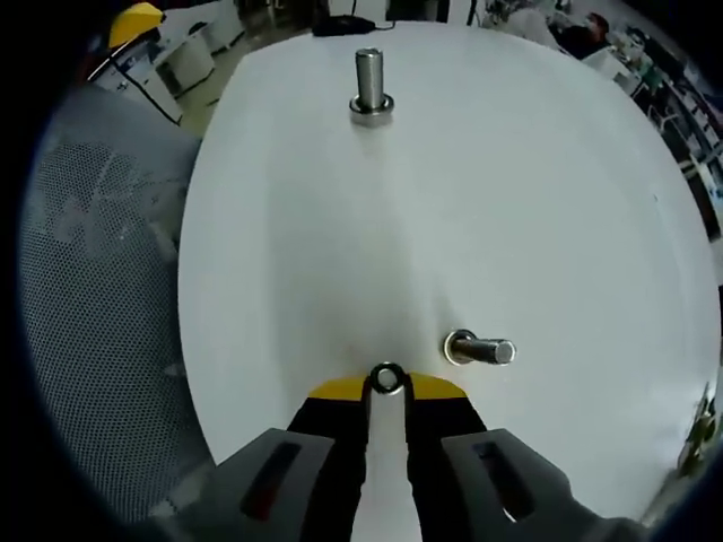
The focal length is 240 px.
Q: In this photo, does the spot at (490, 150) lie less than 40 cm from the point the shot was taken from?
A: Yes
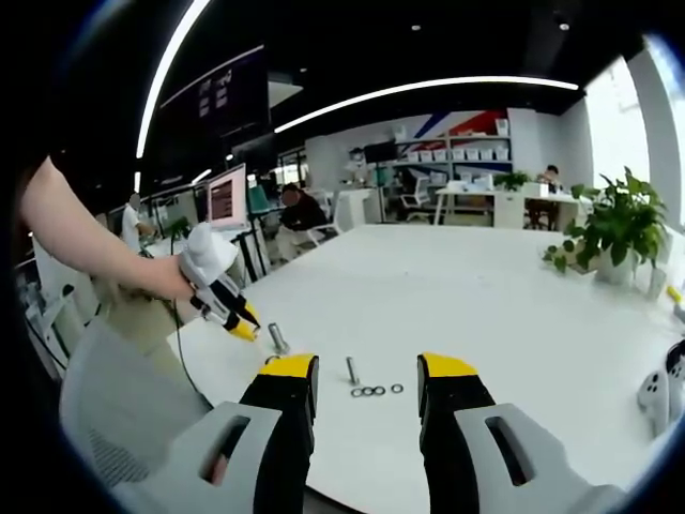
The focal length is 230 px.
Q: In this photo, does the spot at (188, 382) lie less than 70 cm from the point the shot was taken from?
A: Yes
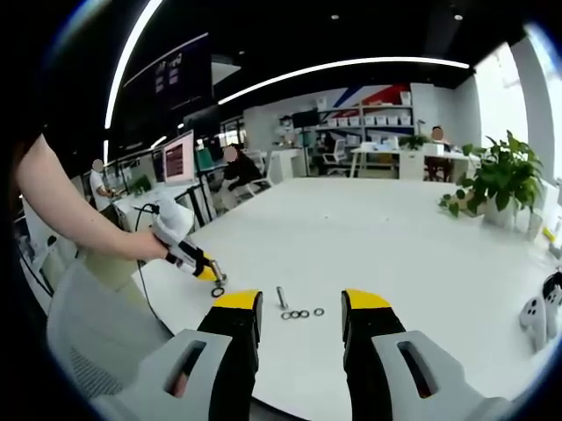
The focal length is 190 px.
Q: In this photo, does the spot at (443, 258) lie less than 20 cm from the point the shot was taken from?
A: No
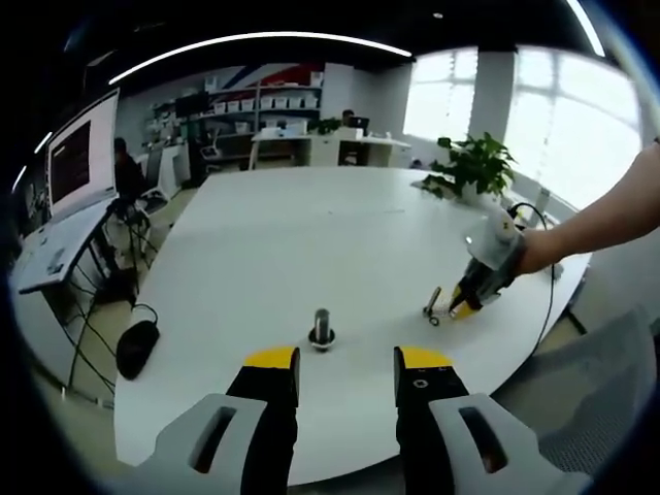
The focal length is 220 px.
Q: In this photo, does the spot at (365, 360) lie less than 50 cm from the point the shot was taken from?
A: Yes
